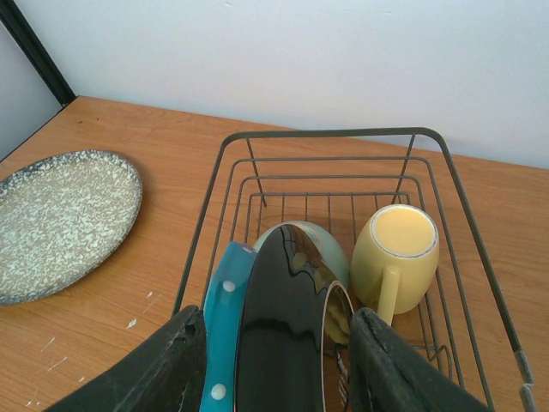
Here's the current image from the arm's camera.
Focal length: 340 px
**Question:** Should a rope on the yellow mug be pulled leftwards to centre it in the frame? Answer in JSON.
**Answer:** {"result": "yes"}

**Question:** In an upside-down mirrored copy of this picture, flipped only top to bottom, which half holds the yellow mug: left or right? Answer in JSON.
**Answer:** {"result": "right"}

